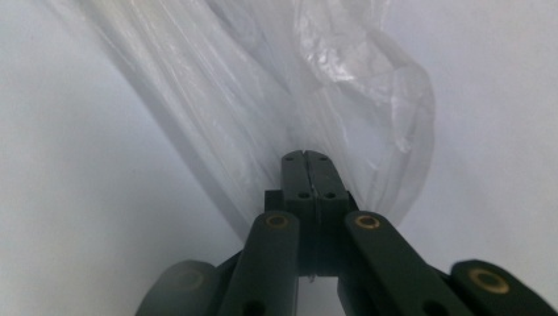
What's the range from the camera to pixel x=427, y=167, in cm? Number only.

12.4

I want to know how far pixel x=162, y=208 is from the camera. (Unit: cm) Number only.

11.0

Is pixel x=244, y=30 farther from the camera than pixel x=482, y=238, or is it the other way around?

pixel x=482, y=238

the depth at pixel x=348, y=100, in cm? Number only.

12.5

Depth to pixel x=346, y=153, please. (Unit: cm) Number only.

13.0

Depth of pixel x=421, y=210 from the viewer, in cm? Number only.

13.1

